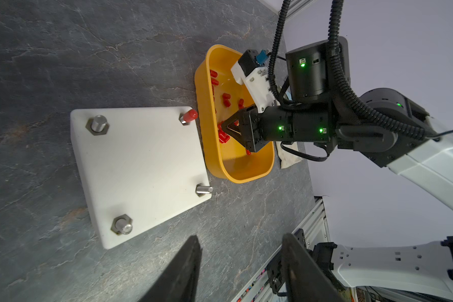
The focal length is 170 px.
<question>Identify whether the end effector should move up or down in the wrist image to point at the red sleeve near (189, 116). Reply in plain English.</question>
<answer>It has to go up to point at the red sleeve near (189, 116).</answer>
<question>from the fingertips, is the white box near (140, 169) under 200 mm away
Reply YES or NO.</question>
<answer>YES</answer>
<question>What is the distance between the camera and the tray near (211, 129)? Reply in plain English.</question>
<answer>Around 292 mm.</answer>
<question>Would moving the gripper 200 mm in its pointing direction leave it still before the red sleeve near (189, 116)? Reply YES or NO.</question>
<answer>NO</answer>
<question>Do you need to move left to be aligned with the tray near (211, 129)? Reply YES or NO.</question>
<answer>YES</answer>
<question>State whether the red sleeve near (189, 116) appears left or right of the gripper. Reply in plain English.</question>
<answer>Left.</answer>
